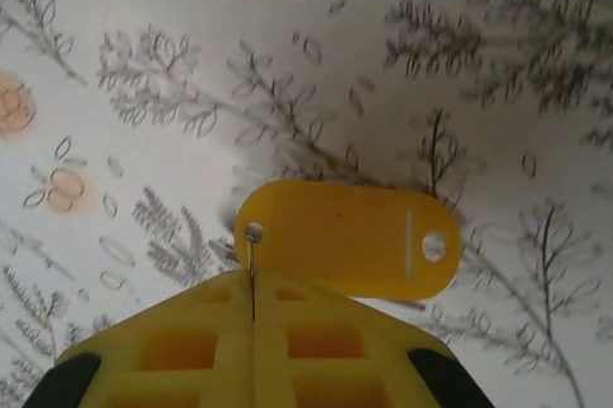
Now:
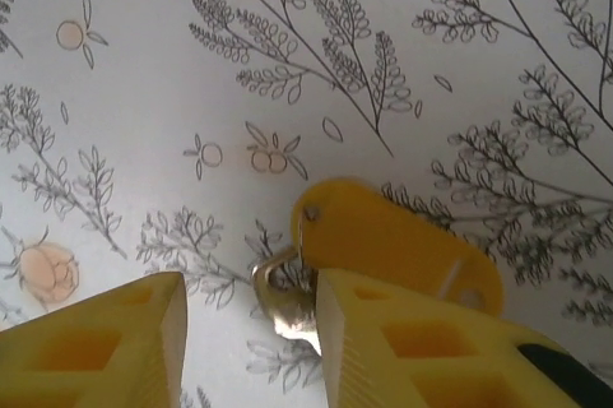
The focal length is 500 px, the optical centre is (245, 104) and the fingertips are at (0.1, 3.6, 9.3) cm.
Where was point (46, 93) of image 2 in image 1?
out of view
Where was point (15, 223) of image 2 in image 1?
out of view
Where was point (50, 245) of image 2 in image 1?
out of view
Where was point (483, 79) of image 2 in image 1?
out of view
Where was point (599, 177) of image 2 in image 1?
out of view
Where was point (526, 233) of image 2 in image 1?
[566, 59]
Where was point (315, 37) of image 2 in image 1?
out of view
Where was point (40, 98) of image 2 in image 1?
out of view
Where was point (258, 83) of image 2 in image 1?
out of view
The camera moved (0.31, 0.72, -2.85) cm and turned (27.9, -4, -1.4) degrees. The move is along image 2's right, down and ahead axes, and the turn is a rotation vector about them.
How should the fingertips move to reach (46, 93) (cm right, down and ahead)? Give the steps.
Same point in image 1: out of view, so can't triangulate
Depth by eye ≈ 13.8 cm
Right of the camera = (x - centre x) · depth / focal length = (46 - 245) · 13.8 / 500 = -5.5 cm
Down from the camera = (y - centre y) · depth / focal length = (93 - 104) · 13.8 / 500 = -0.3 cm
From the fingertips = (right, down, depth) - fingertips = (-5.5, -0.3, 13.8) - (0.1, 3.6, 9.3) = (-5.6, -3.9, 4.5) cm
Between the fingers? no
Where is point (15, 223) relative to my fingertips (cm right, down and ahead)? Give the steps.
Same point in image 1: out of view, so can't triangulate
Depth by eye ≈ 13.9 cm
Right of the camera = (x - centre x) · depth / focal length = (15 - 245) · 13.9 / 500 = -6.4 cm
Down from the camera = (y - centre y) · depth / focal length = (223 - 104) · 13.9 / 500 = 3.3 cm
From the fingertips = (right, down, depth) - fingertips = (-6.4, 3.3, 13.9) - (0.1, 3.6, 9.3) = (-6.5, -0.3, 4.6) cm
Between the fingers? no
